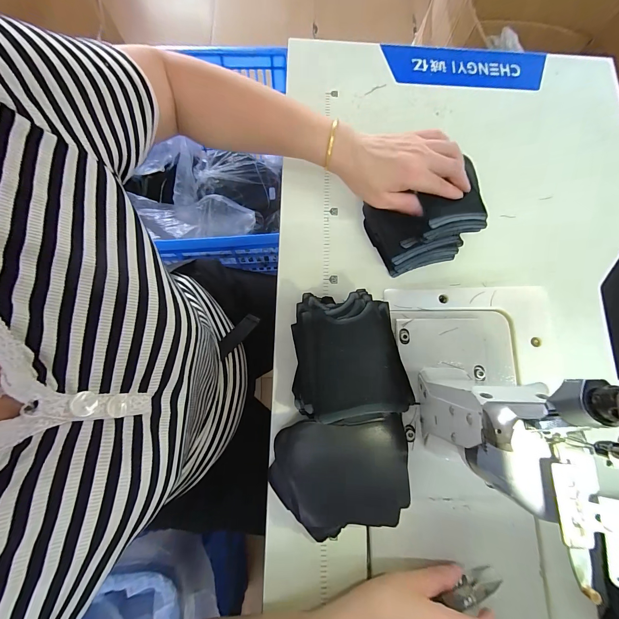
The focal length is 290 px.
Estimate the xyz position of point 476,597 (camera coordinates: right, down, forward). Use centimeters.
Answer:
(16.8, 29.0, 29.4)

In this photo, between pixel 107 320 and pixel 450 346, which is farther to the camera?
pixel 450 346

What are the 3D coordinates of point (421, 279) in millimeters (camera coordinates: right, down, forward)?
(151, -41, 395)

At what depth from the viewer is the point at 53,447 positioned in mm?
173

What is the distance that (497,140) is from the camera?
44.2cm

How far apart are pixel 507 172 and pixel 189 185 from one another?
0.70m

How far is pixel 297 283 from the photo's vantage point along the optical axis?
39.0cm

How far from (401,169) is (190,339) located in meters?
0.27

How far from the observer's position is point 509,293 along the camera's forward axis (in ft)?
1.21

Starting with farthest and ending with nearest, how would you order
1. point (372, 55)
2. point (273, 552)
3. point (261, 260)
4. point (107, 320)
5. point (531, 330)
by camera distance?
1. point (261, 260)
2. point (372, 55)
3. point (531, 330)
4. point (273, 552)
5. point (107, 320)

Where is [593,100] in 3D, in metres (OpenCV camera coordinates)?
(0.409, -0.301, 0.420)

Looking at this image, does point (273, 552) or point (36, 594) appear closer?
point (36, 594)

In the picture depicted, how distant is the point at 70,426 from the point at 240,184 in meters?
0.79

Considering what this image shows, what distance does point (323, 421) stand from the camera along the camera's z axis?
0.30 meters

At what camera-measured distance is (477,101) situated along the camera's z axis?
46.4cm

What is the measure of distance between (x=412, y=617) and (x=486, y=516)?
0.12 metres

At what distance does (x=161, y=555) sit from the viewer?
1.637 ft

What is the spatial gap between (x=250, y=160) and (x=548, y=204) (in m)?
0.71

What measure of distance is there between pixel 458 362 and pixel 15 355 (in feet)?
1.27

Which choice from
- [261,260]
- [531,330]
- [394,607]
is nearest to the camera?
[394,607]

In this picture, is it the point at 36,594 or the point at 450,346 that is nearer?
the point at 36,594

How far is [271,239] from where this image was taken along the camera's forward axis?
565 millimetres

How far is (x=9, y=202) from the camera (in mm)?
166
